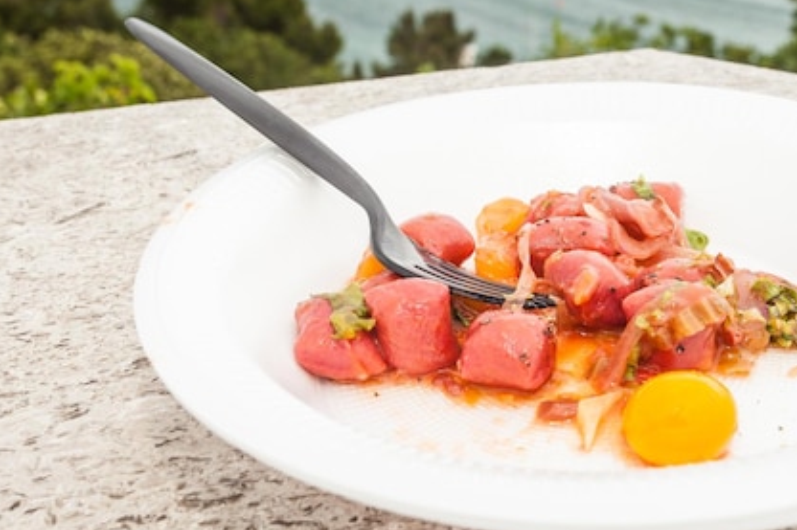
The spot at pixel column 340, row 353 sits 384 mm from the camera.
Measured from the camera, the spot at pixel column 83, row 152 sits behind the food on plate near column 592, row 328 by 174 mm.
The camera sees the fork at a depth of 429 mm.
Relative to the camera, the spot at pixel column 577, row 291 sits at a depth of 395 mm.
